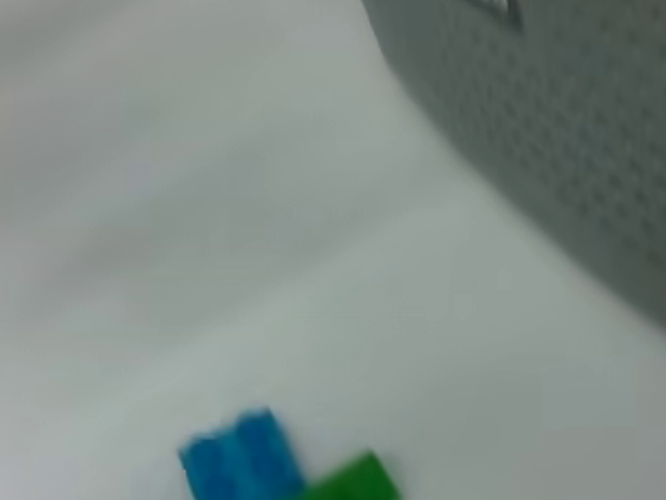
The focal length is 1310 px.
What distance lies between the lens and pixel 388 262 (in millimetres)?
439

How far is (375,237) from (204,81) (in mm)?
156

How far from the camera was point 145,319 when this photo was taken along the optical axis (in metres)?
0.46

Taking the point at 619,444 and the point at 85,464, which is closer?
the point at 619,444

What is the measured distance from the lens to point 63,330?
47.4 centimetres

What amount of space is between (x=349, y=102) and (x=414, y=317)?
134 millimetres

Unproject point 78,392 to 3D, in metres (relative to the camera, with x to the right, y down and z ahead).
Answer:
(-0.087, 0.049, 0.443)

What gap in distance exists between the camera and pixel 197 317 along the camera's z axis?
0.45 metres

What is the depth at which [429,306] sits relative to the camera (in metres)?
0.41

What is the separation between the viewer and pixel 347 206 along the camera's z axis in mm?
470

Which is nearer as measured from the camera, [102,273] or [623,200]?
[623,200]

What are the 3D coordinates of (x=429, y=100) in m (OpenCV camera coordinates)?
(0.034, -0.053, 0.472)

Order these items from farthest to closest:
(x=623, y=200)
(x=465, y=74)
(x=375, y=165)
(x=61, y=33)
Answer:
(x=61, y=33), (x=375, y=165), (x=465, y=74), (x=623, y=200)

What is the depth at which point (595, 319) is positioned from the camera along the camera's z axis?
1.266 feet

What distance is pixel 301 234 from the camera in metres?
0.47

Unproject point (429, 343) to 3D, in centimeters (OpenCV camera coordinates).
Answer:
(3.0, 2.9, 40.3)

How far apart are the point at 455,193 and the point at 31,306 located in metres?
0.17

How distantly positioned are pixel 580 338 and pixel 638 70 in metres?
0.11

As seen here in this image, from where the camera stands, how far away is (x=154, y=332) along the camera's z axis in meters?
0.45

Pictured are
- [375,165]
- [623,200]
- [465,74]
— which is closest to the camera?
[623,200]

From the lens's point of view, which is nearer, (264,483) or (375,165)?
(264,483)

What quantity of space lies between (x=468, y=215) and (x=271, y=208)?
8.0cm

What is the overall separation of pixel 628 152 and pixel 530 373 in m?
0.08
